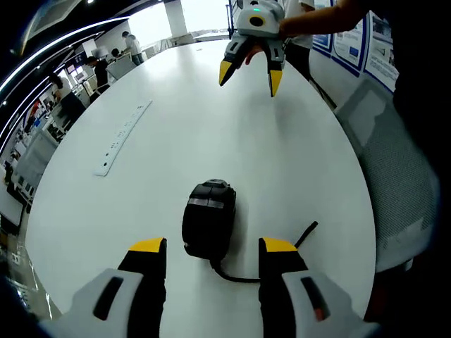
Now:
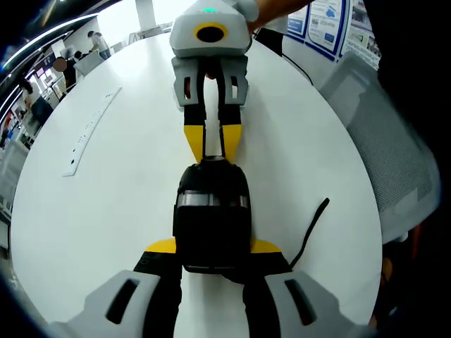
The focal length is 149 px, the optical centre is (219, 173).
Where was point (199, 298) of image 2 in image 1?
[193, 288]
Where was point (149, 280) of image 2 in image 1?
on the gripper
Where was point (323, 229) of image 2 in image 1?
[309, 252]
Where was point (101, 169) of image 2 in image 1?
[131, 176]
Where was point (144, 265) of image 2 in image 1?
on the gripper
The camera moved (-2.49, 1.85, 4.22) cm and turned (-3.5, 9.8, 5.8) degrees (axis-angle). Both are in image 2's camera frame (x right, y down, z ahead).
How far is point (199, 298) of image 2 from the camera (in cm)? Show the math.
Same point in image 1: (193, 288)
Lens distortion: too large to triangulate
Depth ≈ 11.2 cm
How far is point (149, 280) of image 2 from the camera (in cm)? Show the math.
Same point in image 1: it moves with the camera, so can't triangulate
Depth ≈ 5.3 cm
